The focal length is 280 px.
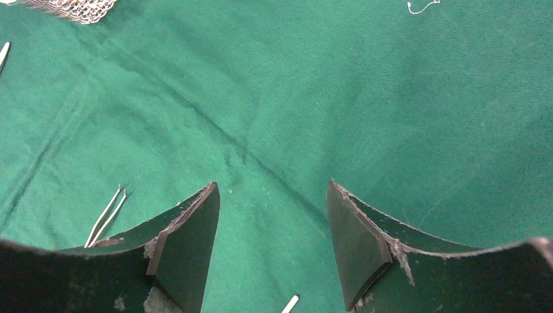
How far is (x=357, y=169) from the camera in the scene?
20.0 centimetres

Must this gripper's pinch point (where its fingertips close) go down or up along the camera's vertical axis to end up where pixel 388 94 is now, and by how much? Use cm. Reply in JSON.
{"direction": "up", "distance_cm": 6.0}

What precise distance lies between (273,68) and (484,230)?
0.18m

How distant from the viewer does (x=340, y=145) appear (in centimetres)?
20.4

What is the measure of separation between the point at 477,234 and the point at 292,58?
0.17 metres

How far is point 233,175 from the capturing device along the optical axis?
227mm

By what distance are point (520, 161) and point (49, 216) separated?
0.40 meters

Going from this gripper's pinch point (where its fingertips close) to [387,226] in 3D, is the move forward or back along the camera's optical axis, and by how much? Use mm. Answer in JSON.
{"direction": "back", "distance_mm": 62}

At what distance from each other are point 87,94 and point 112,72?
0.120 feet

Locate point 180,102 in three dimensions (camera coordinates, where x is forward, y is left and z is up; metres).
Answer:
(0.242, 0.082, 0.047)

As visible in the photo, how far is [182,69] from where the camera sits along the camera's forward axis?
0.793ft

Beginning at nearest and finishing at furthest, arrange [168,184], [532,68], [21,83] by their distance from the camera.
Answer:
[532,68]
[168,184]
[21,83]

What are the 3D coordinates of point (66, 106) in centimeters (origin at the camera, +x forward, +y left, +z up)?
(28.0, 20.9, 5.1)

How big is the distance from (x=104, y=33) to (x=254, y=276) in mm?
261

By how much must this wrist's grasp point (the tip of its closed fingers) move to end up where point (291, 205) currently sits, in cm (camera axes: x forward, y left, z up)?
(6.4, -1.4, -1.9)

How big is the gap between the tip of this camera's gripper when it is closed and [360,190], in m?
0.08

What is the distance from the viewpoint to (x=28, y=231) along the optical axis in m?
0.29

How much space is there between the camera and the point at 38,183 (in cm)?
28.9

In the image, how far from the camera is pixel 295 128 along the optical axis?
21.3 cm

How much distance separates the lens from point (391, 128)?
19.4 centimetres

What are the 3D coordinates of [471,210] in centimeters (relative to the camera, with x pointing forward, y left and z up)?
(18.0, -12.6, -3.4)

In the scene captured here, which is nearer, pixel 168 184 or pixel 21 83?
pixel 168 184

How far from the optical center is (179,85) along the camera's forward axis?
24.3 centimetres

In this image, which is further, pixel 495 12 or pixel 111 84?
pixel 111 84

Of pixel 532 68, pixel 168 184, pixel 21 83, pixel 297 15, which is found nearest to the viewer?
pixel 532 68

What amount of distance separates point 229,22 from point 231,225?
16.5cm

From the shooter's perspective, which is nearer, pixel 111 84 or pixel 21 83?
pixel 111 84
